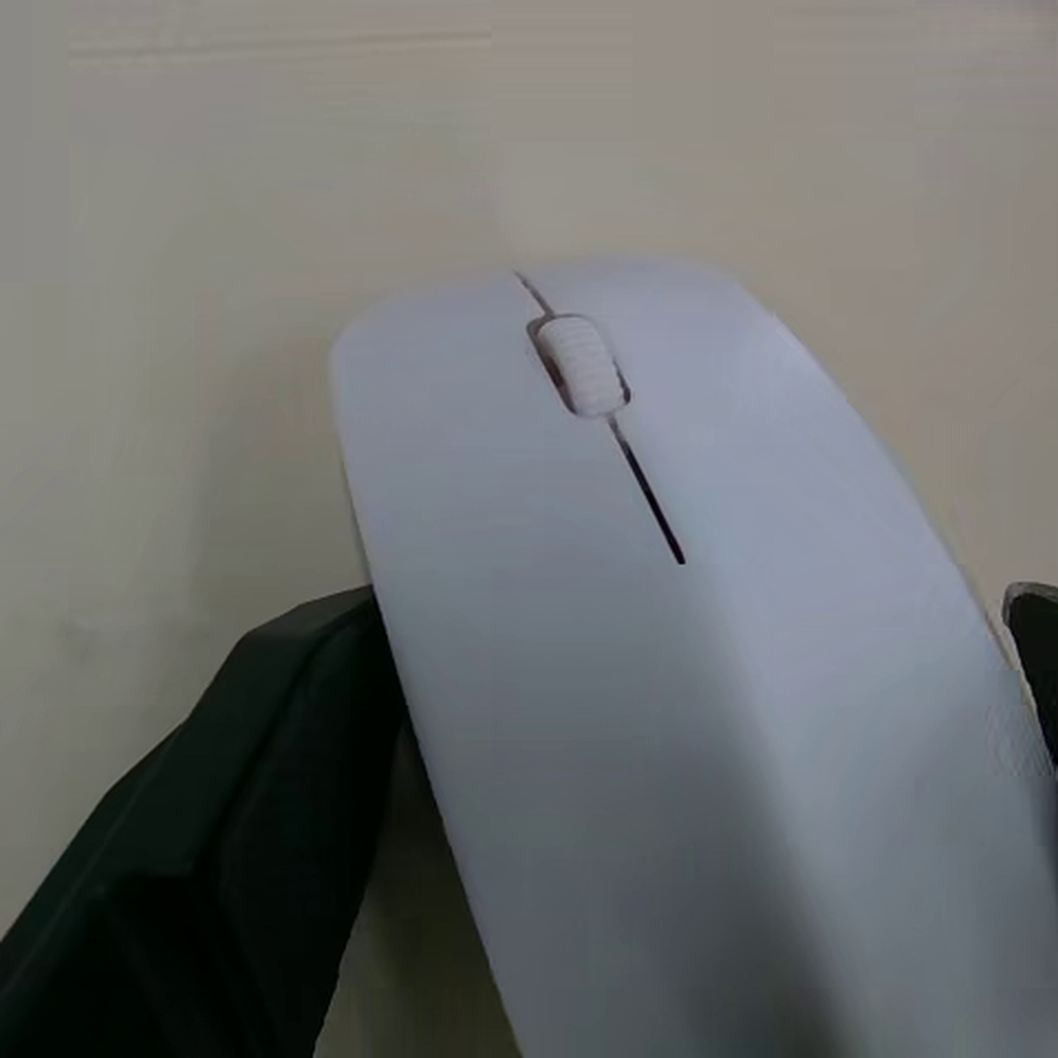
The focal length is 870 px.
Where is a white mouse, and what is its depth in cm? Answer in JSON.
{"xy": [732, 750], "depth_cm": 7.3}
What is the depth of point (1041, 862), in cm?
7.9
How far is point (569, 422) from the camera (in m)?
0.091
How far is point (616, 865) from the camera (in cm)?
7.1
